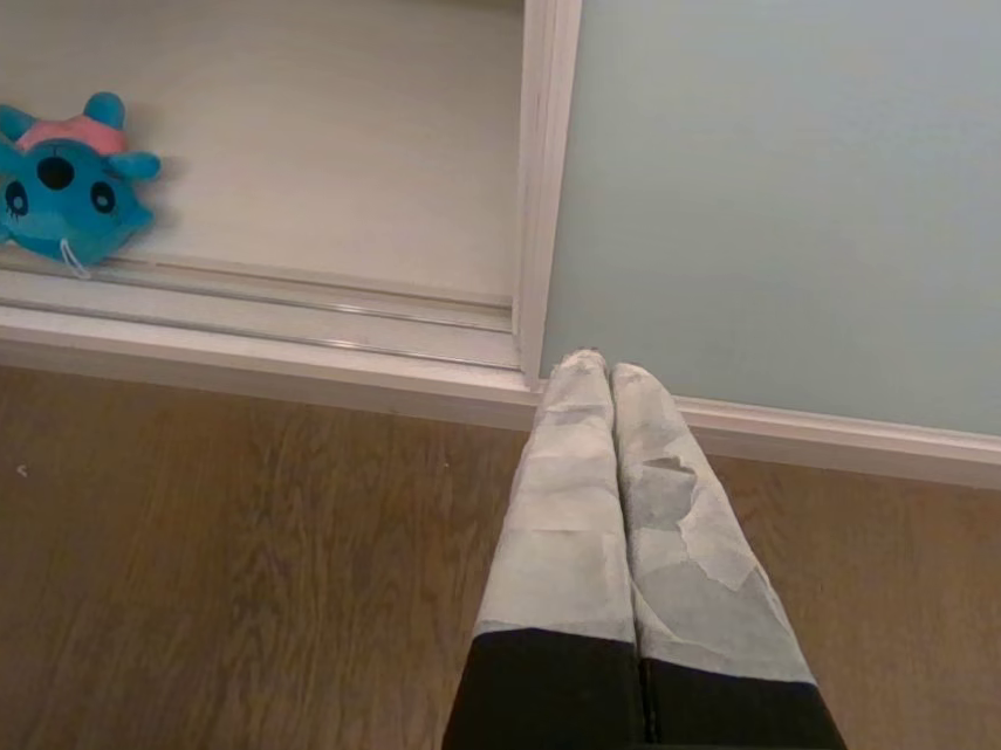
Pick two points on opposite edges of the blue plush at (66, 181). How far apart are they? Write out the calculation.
Real size ~ 11.3 cm
Opposite edges: (43, 255), (80, 140)
Size in pixels = sqrt((80 - 43)**2 + (255 - 140)**2) = 121 px
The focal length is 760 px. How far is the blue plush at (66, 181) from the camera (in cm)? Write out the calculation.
Depth = focal length * real size / size in pixels = 760 * 11.3 / 121 = 71.0 cm
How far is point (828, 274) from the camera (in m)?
0.55
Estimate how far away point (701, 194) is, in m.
0.49
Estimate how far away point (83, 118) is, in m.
0.75
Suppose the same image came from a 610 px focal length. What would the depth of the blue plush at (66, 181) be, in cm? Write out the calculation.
Depth = focal length * real size / size in pixels = 610 * 11.3 / 121 = 57.0 cm
